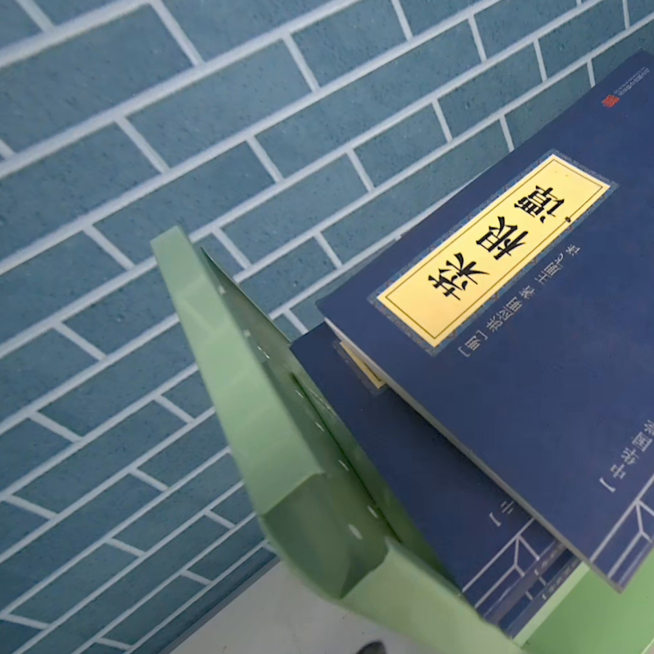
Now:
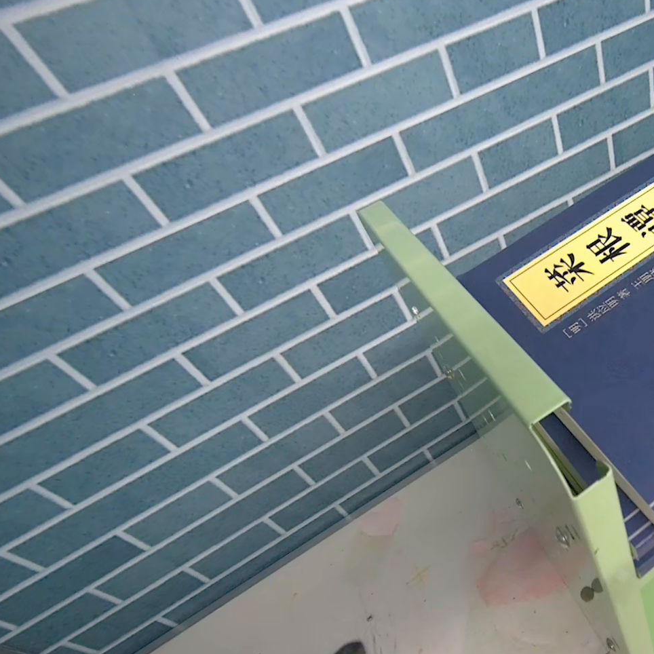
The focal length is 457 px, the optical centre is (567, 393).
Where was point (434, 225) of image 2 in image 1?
[318, 233]
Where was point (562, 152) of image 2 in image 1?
[452, 139]
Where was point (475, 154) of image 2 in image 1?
[350, 151]
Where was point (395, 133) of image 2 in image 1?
[250, 138]
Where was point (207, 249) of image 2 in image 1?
[42, 291]
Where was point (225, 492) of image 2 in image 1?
[128, 552]
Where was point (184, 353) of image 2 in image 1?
[40, 411]
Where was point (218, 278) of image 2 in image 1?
[65, 322]
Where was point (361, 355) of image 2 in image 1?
hidden
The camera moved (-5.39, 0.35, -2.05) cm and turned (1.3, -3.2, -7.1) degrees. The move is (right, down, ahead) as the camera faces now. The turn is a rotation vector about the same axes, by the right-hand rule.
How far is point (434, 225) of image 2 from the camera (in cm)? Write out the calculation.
In image 1: (318, 233)
Lens distortion: small, but non-square pixels can throw off triangulation
Depth ≈ 45.1 cm
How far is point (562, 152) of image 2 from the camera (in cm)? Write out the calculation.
In image 1: (452, 139)
Lens distortion: small, but non-square pixels can throw off triangulation
Depth ≈ 48.5 cm
